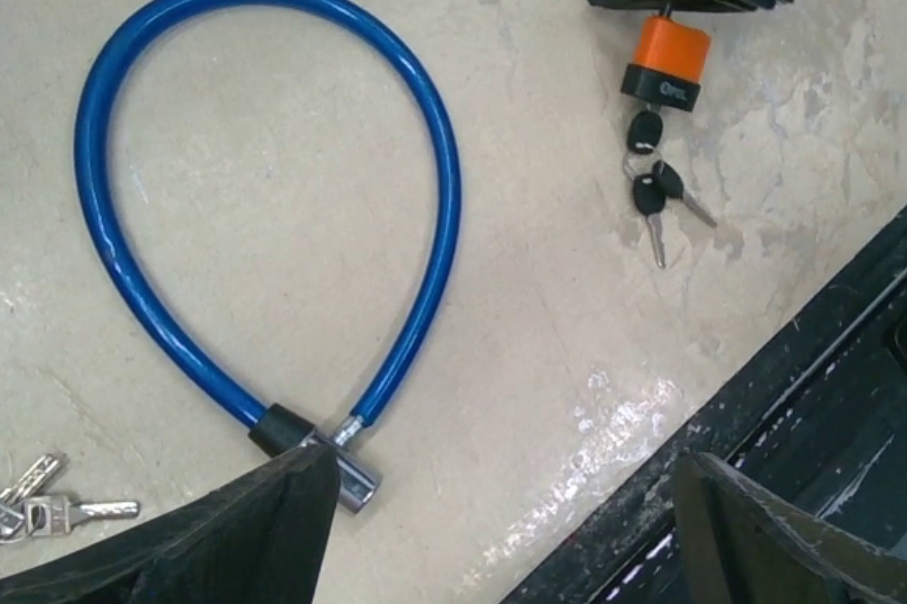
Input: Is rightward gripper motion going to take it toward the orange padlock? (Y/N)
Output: Y
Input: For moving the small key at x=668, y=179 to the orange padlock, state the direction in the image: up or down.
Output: up
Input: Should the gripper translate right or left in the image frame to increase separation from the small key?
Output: left
